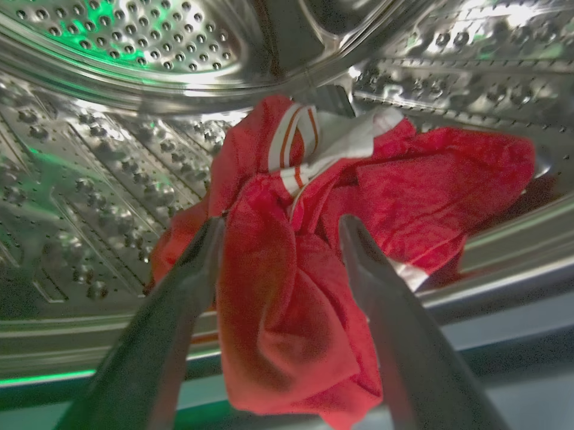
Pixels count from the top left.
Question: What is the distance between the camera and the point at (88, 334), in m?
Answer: Close to 0.128 meters.

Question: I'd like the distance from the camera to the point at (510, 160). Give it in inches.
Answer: That's 6.7 inches.

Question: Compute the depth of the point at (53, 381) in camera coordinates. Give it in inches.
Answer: That's 4.4 inches.

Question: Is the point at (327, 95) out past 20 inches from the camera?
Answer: no

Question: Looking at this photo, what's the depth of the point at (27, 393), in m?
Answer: It's roughly 0.106 meters from the lens.

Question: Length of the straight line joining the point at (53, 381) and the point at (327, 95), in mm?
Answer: Just about 336 millimeters.

